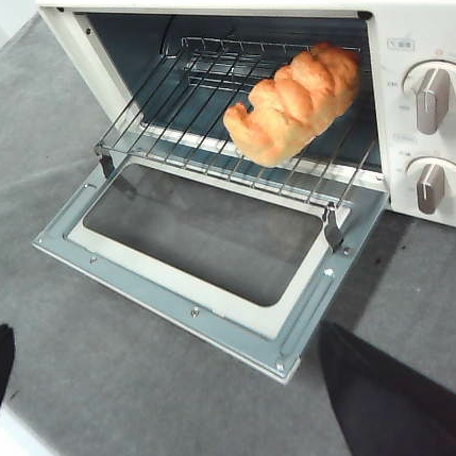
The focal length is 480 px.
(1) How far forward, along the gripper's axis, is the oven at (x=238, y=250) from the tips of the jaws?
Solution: 29.3 centimeters
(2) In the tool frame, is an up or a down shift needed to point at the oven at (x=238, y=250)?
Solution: down
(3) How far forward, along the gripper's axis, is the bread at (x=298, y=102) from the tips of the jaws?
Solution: 24.4 centimeters
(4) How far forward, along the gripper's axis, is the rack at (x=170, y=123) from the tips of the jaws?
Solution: 37.1 centimeters
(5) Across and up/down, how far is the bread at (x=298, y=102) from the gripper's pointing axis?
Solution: right by 9.3 centimeters / up by 2.8 centimeters
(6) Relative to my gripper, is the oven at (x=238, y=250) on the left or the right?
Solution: right
